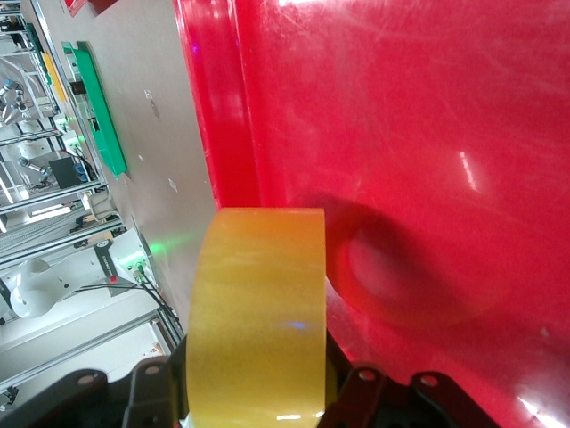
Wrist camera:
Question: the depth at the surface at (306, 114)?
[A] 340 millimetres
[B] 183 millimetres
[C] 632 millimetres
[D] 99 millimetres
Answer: [B]

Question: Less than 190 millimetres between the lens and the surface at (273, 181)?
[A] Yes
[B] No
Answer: [B]

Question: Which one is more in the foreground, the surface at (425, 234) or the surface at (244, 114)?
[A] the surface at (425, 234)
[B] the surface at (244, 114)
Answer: [A]

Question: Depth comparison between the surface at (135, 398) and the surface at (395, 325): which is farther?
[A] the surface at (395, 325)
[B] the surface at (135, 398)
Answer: [A]

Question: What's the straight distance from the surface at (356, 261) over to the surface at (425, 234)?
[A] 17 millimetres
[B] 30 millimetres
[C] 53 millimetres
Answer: [C]

